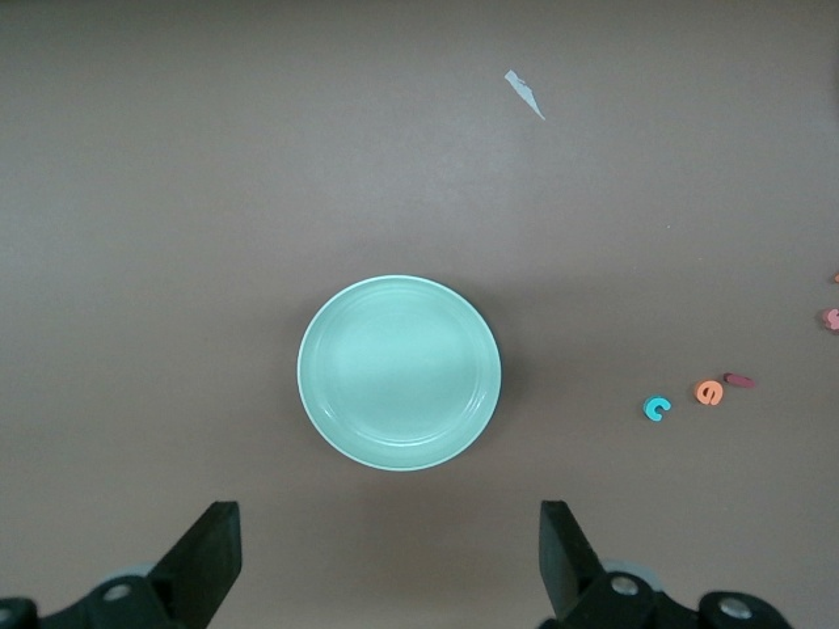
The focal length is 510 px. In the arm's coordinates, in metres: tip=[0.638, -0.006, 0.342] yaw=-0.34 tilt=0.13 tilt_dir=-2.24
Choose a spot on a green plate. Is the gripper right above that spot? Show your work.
Green plate: pixel (400, 363)
Going straight down, the gripper lands at: (427, 310)
Gap right in the image ≈ -0.028 m
Gap up in the image ≈ -0.055 m
Image right, in the arm's axes = (cos(yaw), sin(yaw)) = (cos(-0.34), sin(-0.34)) = (0.943, -0.333)
Image up, in the arm's axes = (-sin(yaw), cos(yaw)) = (0.333, 0.943)
Move = gap right × image right + gap up × image up = -0.028 × (0.943, -0.333) + (-0.055) × (0.333, 0.943) = (-0.045, -0.043) m
New position = tip + move = (0.638, -0.006) + (-0.045, -0.043) = (0.593, -0.049) m
Distance to move = √((-0.045)² + (-0.043)²) = 0.062 m
Lined up (within 0.02 m)? 0.062 ≥ 0.02, so no
